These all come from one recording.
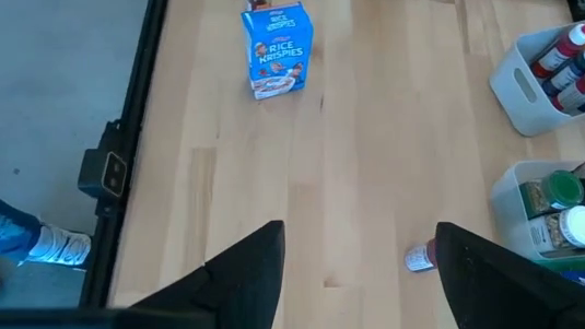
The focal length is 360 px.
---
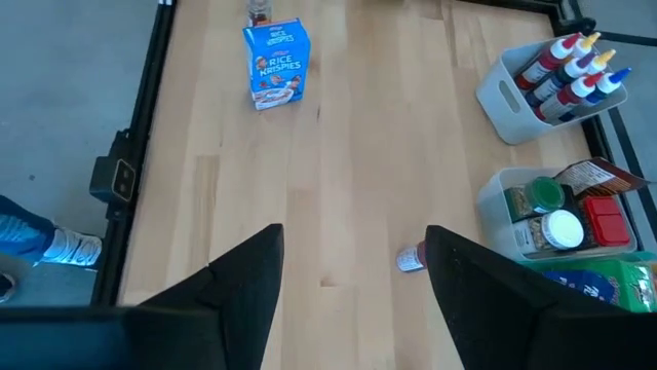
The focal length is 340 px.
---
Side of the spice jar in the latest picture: right.
